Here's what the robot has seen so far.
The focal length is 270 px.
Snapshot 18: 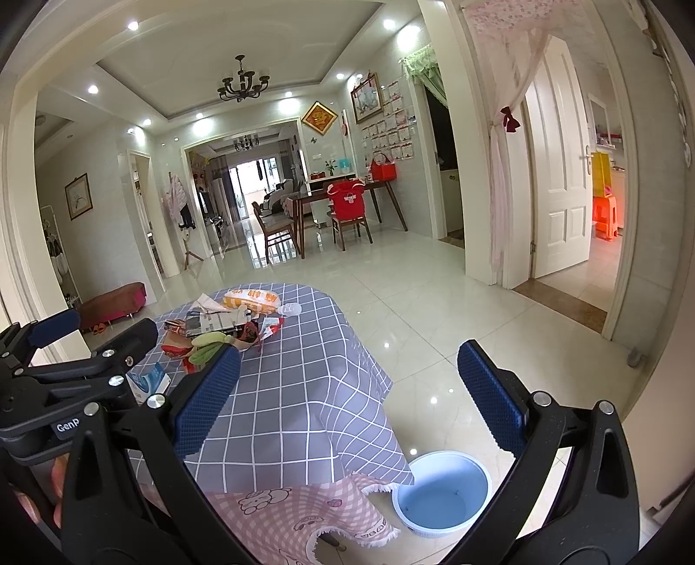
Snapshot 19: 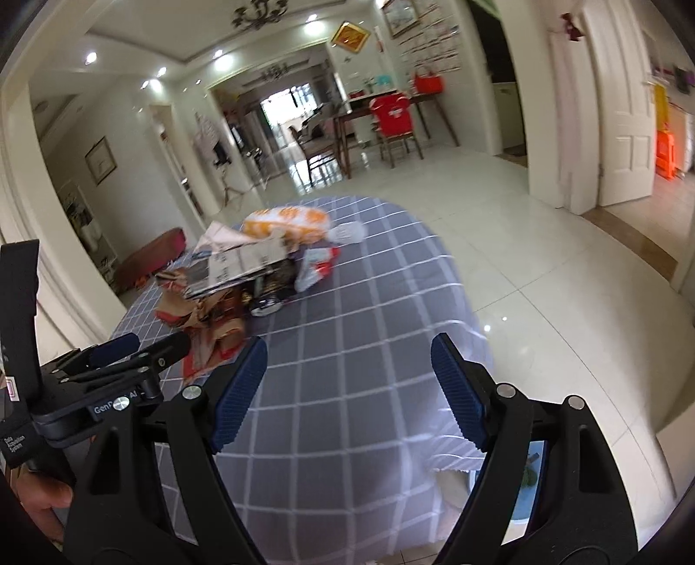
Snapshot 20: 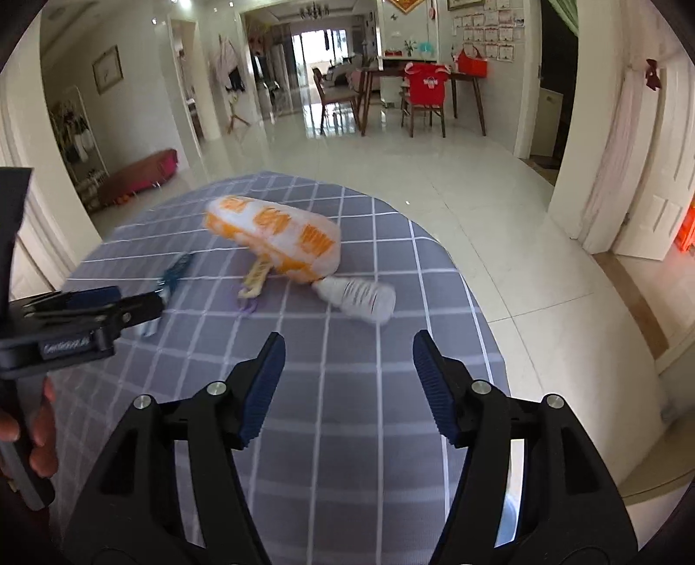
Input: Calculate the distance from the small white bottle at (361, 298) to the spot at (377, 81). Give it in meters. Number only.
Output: 4.76
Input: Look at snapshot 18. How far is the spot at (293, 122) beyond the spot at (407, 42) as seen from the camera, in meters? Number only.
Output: 2.22
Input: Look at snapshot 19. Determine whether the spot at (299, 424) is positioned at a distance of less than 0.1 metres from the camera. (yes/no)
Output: No.
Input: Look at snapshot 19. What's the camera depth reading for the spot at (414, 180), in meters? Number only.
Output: 2.31
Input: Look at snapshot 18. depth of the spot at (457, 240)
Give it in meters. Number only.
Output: 2.77
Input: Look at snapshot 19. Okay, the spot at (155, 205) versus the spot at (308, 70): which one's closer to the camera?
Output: spot at (155, 205)
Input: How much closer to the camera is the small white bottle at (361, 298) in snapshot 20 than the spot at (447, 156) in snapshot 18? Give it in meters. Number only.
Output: 2.53
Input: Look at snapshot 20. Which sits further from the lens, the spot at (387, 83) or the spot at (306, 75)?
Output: spot at (306, 75)
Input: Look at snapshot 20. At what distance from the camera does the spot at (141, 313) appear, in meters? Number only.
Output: 0.13
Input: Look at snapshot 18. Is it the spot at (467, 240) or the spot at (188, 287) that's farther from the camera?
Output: spot at (188, 287)
